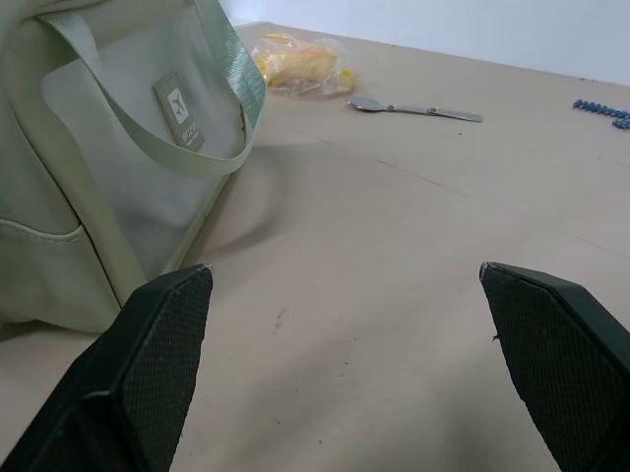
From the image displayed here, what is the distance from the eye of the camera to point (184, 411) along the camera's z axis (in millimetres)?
77

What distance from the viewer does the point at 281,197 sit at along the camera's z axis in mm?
288

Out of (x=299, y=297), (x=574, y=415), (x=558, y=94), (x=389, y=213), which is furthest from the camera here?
(x=558, y=94)

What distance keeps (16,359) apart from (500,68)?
1.911ft

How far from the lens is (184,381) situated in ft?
0.254

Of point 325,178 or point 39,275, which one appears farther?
point 325,178

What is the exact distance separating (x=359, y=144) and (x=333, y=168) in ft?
0.171

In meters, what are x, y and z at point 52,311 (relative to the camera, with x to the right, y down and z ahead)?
(-0.122, 0.035, 0.182)

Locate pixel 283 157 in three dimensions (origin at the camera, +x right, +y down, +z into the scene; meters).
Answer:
(-0.023, -0.069, 0.338)

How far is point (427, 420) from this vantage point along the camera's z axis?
0.150 metres

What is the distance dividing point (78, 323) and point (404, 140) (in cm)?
28.9

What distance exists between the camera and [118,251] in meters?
0.168

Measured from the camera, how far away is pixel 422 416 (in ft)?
0.497

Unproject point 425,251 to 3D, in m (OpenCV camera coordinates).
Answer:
(0.068, 0.008, 0.230)

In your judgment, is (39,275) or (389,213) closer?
(39,275)

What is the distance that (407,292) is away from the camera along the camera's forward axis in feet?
0.668

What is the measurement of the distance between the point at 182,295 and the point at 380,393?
112 millimetres

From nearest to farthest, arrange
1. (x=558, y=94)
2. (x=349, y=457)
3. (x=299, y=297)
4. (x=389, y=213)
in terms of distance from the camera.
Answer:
1. (x=349, y=457)
2. (x=299, y=297)
3. (x=389, y=213)
4. (x=558, y=94)

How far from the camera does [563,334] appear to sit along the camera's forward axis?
0.227ft

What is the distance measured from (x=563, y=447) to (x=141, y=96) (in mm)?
206

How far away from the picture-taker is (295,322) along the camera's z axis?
195mm

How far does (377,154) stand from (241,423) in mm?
244

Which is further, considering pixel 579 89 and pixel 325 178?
pixel 579 89
